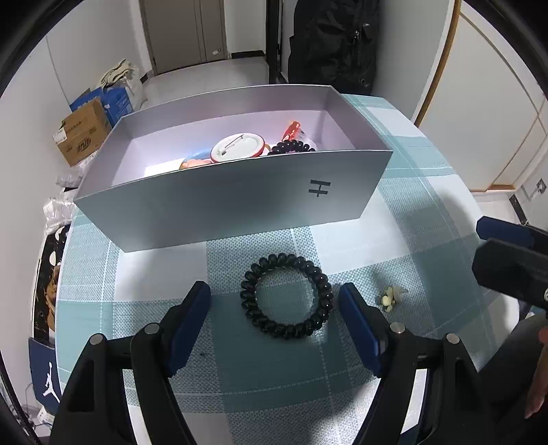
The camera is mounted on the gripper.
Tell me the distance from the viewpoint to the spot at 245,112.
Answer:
roughly 15.6 cm
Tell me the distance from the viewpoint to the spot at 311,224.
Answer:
roughly 14.2 cm
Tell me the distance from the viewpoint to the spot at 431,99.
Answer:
roughly 26.5 cm
